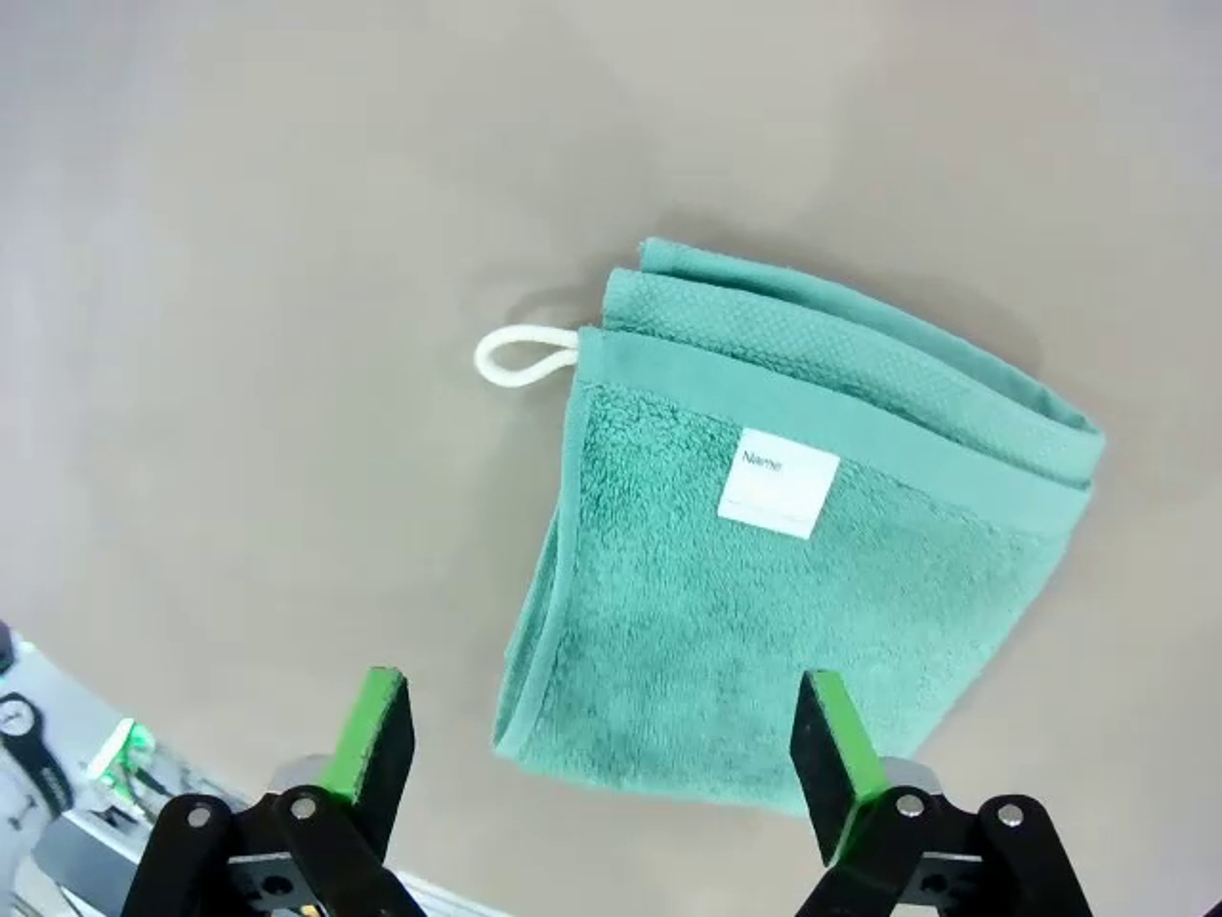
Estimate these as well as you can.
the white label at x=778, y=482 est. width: 0.030 m
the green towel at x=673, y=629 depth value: 0.224 m
